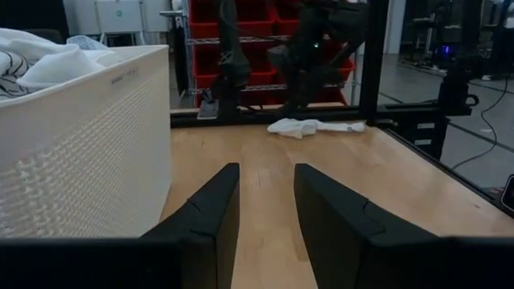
Q1. quick check: the tub at column 66, row 150 left or right of the tool tip
A1. left

Q2. Tell me the along-axis distance from the gripper's tips to the tub at column 66, row 150. (in millimeters) Digits only.
A2. 40

